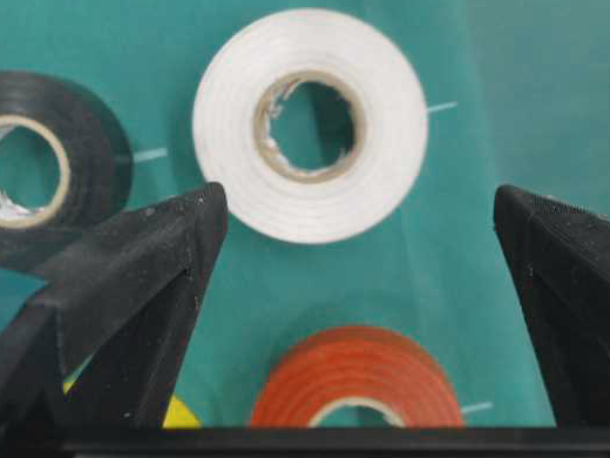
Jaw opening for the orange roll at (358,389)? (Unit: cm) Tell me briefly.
A grasp on the orange roll at (358,389) requires a jaw opening of about 2.7 cm.
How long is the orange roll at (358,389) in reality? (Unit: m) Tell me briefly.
The physical length of the orange roll at (358,389) comes to roughly 0.061 m.
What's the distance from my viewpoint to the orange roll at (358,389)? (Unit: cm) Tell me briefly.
The orange roll at (358,389) sits 25.5 cm from the camera.
